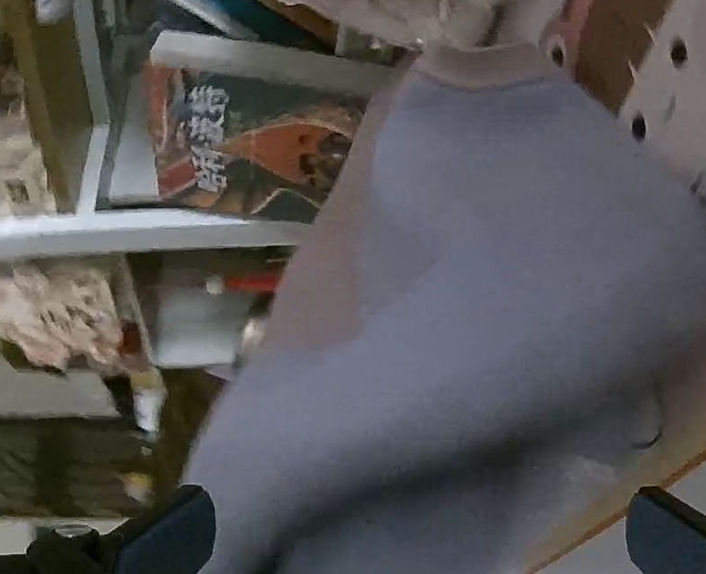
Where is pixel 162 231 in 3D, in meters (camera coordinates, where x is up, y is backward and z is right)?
(0.054, -0.610, -0.180)

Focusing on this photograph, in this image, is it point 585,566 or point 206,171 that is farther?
point 206,171

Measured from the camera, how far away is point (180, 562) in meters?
0.110

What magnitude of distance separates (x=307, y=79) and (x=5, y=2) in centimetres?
22.9

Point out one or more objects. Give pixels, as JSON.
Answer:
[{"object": "garment", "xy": [481, 275]}]

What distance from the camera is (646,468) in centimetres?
22.6

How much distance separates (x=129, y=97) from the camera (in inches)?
29.29

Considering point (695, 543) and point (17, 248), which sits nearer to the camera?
point (695, 543)

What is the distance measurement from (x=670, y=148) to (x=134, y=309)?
76.7 centimetres

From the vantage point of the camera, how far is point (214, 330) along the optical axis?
1.026 metres

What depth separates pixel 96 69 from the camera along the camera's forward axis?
1.949 feet

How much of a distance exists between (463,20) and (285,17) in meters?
0.213

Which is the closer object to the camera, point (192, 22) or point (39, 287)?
point (192, 22)

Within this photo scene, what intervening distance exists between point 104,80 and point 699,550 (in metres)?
0.654

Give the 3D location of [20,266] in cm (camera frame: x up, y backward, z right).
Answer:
(2.7, -66.7, -36.5)

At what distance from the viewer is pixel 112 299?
2.320 ft

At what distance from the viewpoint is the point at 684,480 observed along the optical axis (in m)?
0.201

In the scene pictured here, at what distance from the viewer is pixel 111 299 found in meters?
0.707
